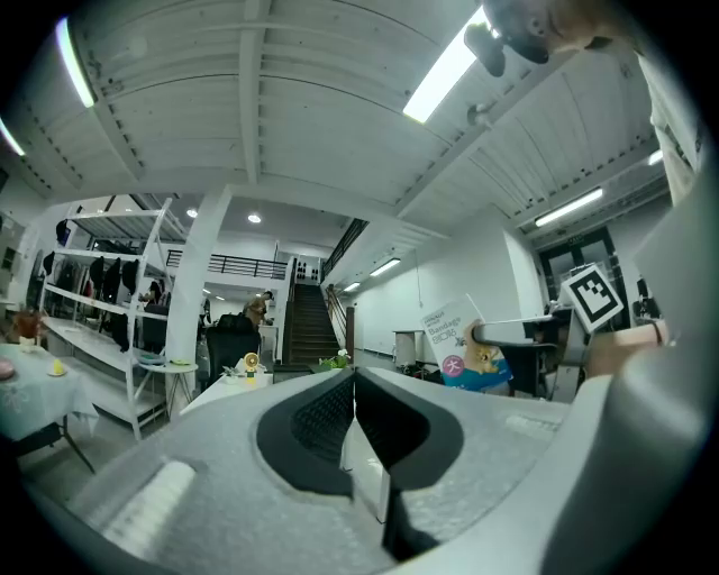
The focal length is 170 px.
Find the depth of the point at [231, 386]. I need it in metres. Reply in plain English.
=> In this image, the depth of the point at [231, 386] is roughly 0.611 metres.
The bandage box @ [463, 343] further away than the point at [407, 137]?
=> No.
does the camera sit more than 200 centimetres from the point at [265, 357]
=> Yes.
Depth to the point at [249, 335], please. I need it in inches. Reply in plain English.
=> The point at [249, 335] appears at a camera distance of 57.9 inches.
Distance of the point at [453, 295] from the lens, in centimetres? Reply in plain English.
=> The z-distance from the camera to the point at [453, 295] is 278.7 centimetres.
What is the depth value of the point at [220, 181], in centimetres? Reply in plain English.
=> The estimated depth of the point at [220, 181] from the camera is 155.6 centimetres.
